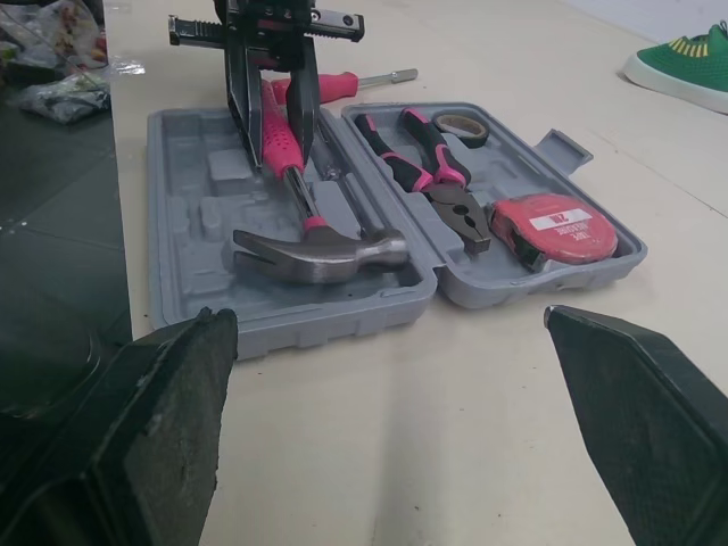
Of the surface at <171, 124> and the surface at <273, 355>, which is a longer way from the camera? Reply in plain English. -> Of the surface at <171, 124> and the surface at <273, 355>, the more distant from the viewpoint is the surface at <171, 124>.
The surface at <273, 355> from the surface at <319, 523>, distance? I need it in cm. Roughly is fine. Reply in plain English. -> As the crow flies, the surface at <273, 355> to the surface at <319, 523> is 7cm.
How far does the surface at <181, 291> sit from the surface at <651, 205>? I need it in cm. Roughly is fine. Reply in plain English. -> Going straight from the surface at <651, 205> to the surface at <181, 291> covers 31cm.
Under 11cm from the camera, the surface at <249, 63>? Return a boolean. -> False
what is distance of the surface at <181, 291> to the camera
I need it in cm. Roughly is fine. Reply in plain English. -> The distance from the camera to the surface at <181, 291> is 19cm.
Please compute the straight-line distance between the surface at <171, 124> and the surface at <249, 63>. I need it in cm. Roughly is fine. Reply in plain English. -> The surface at <249, 63> lies at a distance from the surface at <171, 124> of about 8cm.
Which lies at the greater depth: the surface at <651, 205> or the surface at <146, 238>? Reply in plain English. -> Between the surface at <651, 205> and the surface at <146, 238>, the greater distance from the camera belongs to the surface at <651, 205>.
